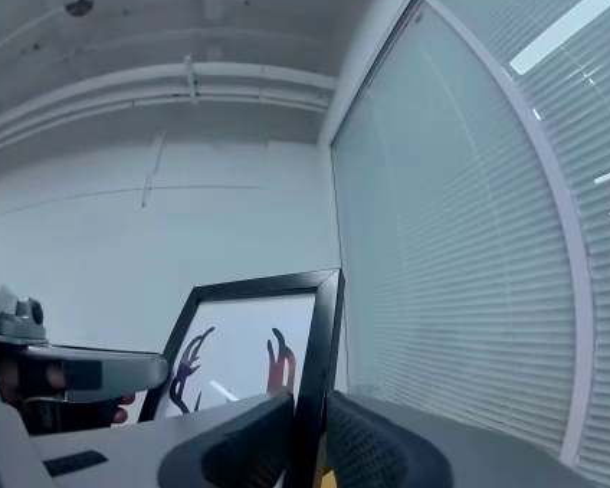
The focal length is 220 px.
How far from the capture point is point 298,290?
0.446 ft

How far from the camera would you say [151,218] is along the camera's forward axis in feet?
4.879

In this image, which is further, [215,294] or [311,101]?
[311,101]

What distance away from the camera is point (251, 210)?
163.8 centimetres

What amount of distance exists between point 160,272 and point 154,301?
8.27 inches

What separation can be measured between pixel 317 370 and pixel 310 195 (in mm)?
1727

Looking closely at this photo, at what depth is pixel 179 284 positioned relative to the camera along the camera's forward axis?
138.8 cm

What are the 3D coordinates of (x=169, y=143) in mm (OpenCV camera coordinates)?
(-1172, -917, 1691)

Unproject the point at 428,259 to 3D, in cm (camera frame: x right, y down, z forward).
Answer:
(42.9, 4.5, 69.9)

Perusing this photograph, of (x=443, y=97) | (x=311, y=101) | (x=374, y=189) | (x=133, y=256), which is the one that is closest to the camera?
(x=443, y=97)

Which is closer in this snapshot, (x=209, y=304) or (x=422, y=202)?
(x=209, y=304)

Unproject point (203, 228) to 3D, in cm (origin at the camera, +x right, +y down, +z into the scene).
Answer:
(-74.5, -13.2, 153.5)

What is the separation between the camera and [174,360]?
0.129 meters

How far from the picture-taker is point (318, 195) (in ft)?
5.831

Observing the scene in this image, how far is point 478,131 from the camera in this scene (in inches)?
19.85

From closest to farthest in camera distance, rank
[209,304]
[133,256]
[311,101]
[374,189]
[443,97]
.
[209,304]
[443,97]
[374,189]
[133,256]
[311,101]

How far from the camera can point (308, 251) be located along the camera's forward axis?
5.283 feet

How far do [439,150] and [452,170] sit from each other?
0.098m

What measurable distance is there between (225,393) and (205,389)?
0.66 inches

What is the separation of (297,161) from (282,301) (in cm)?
186.2

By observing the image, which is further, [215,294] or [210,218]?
[210,218]

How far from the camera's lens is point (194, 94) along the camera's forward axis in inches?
54.89

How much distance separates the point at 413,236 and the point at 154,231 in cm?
168.6
